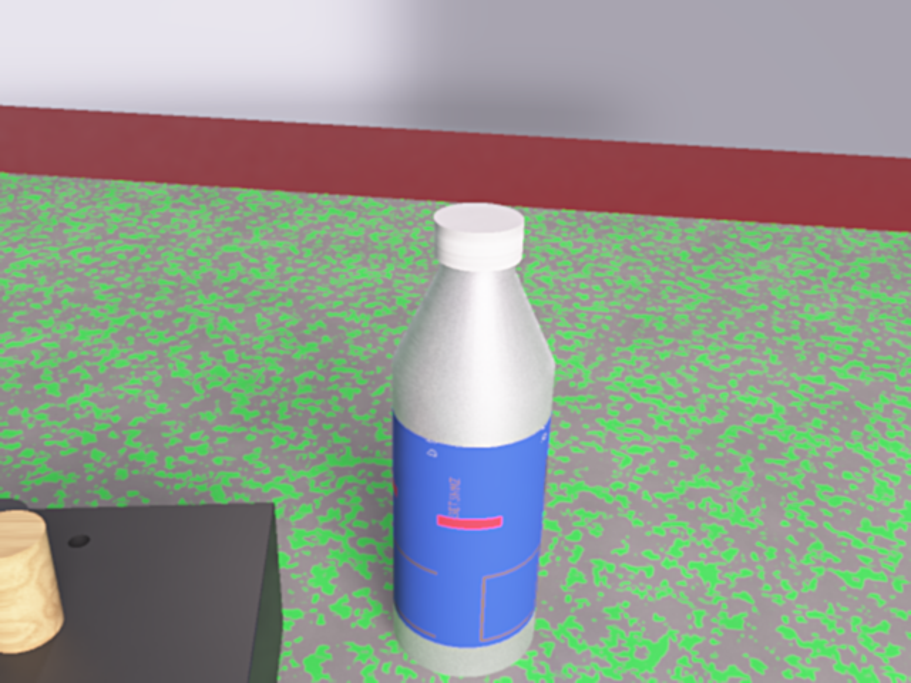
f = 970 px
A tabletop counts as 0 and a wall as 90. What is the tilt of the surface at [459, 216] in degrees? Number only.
0
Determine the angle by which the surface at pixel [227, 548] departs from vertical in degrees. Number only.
90
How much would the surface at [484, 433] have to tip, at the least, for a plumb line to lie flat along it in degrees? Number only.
0
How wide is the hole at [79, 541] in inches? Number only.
0.3
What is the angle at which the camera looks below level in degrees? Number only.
27
